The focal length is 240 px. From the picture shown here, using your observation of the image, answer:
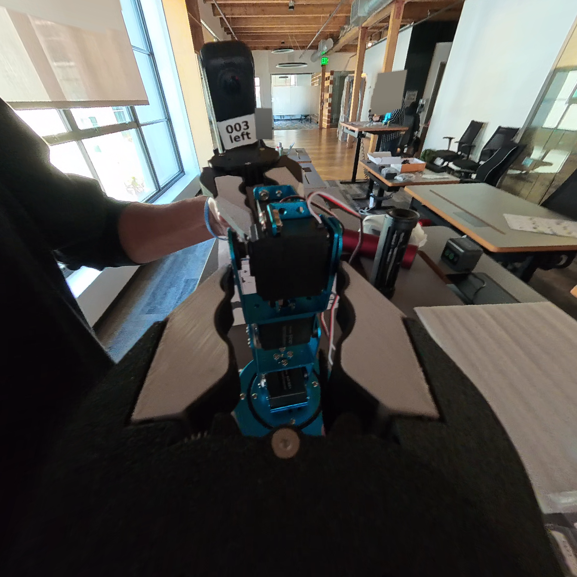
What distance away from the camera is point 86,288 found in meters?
1.835

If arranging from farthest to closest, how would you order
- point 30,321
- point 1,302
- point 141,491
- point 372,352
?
point 30,321 → point 1,302 → point 372,352 → point 141,491

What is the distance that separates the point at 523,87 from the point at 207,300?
6277mm

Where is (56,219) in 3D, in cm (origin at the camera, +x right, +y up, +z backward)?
(-28.9, 8.6, -30.1)

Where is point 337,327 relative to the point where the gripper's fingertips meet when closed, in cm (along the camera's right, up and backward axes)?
(9.4, -8.9, -30.7)

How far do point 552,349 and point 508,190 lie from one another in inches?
216.18

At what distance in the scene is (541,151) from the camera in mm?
3719

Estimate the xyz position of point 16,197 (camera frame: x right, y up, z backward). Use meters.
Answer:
(-0.298, 0.099, -0.265)

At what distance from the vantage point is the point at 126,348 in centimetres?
176.9

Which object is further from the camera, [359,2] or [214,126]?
[359,2]

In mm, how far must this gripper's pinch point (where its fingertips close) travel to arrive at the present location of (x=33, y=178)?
334

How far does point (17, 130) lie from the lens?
258 millimetres

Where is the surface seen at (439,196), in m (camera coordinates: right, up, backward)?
(1.278, 0.778, -2.044)

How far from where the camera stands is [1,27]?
1374 mm

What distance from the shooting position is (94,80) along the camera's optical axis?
207.6cm

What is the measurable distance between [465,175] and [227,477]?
4470 mm

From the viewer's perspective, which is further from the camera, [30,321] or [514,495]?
[30,321]

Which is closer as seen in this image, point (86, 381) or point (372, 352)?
point (372, 352)

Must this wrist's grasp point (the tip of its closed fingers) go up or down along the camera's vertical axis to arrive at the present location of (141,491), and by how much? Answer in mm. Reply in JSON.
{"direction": "down", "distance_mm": 52}

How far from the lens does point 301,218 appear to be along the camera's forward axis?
0.434ft

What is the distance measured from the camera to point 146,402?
0.208 ft

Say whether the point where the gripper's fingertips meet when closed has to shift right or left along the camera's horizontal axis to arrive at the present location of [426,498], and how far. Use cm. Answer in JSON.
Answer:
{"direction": "right", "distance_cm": 2.6}

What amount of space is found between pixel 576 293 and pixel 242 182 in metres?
1.406

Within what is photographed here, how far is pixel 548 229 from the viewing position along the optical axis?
4.897 ft

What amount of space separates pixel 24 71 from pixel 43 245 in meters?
2.227

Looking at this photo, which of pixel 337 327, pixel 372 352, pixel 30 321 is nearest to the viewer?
pixel 372 352

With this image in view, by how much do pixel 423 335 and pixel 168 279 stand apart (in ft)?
8.821
